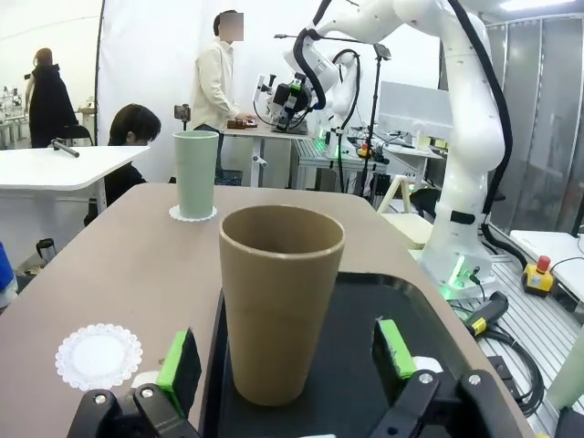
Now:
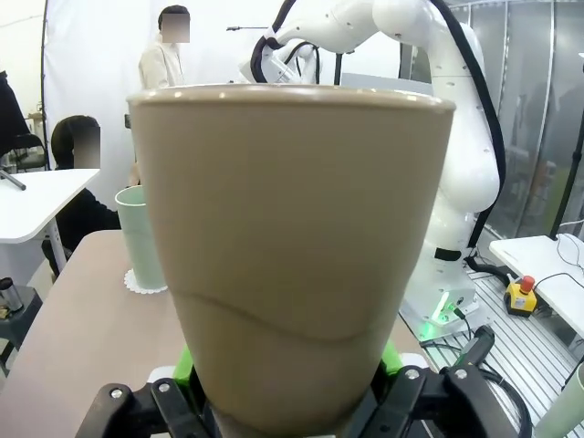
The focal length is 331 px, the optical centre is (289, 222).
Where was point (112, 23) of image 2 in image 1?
[166, 25]
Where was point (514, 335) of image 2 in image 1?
[529, 309]
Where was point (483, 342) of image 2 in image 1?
[496, 304]
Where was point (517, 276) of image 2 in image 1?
[535, 261]
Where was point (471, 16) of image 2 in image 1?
[508, 35]
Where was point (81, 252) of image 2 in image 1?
[131, 194]
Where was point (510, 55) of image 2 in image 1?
[545, 73]
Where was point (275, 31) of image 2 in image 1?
[315, 24]
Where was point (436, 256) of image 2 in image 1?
[452, 219]
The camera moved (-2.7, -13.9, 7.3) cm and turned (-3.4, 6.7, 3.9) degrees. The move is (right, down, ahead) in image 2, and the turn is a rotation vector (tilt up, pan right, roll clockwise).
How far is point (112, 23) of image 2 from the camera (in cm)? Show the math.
Match in image 1: (166, 25)
Lens distortion: too large to triangulate
Depth ≈ 188.2 cm
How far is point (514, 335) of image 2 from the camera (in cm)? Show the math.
Match in image 1: (529, 309)
Lens distortion: too large to triangulate
Depth ≈ 64.3 cm
